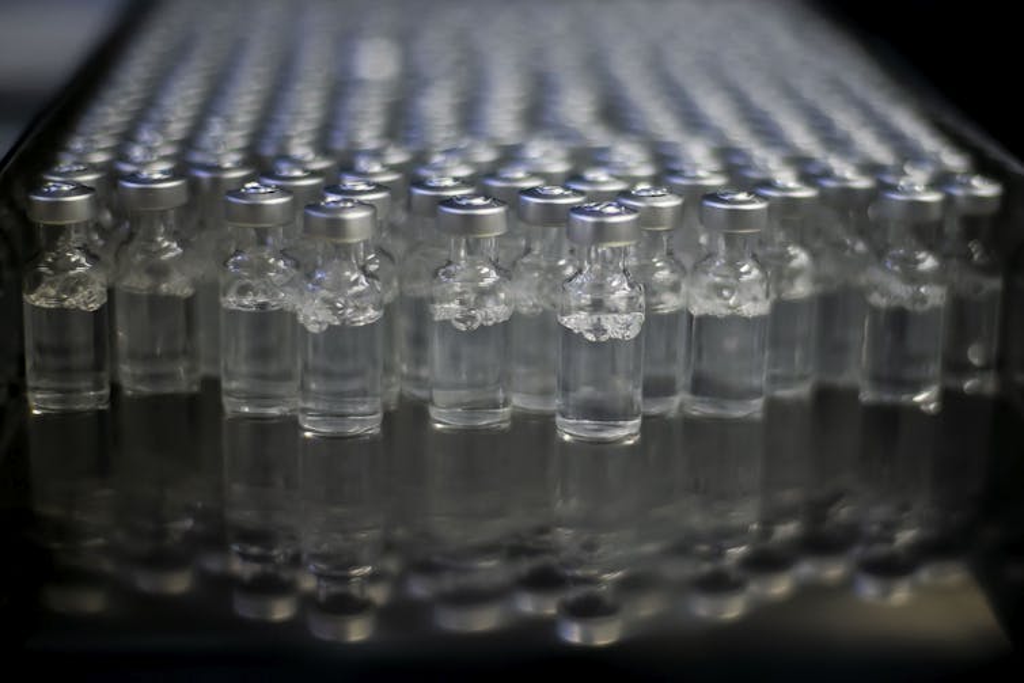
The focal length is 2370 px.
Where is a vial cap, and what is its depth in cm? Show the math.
Pixel: (340, 220)
Opposite edges: (303, 219), (375, 222)
Size in the image = sqrt((375 - 303)^2 + (222 - 219)^2) = 72 px
Actual size: about 1.3 cm
Depth = focal length * actual size / size in the image = 2370 * 1.3 / 72 = 42.8 cm
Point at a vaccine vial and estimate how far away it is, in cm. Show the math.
Pixel: (602, 330)
Opposite edges: (599, 439), (605, 202)
Size in the image = sqrt((605 - 599)^2 + (439 - 202)^2) = 237 px
Actual size: about 4.3 cm
Depth = focal length * actual size / size in the image = 2370 * 4.3 / 237 = 43.0 cm
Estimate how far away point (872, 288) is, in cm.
45.1
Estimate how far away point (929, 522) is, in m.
0.405
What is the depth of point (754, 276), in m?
0.436
